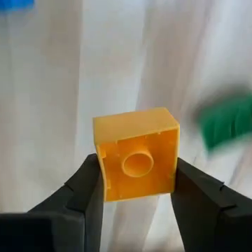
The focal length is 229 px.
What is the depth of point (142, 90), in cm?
17.1
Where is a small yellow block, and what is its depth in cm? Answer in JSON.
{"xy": [135, 162], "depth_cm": 8.9}
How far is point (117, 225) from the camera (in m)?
0.26
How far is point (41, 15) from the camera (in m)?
0.14
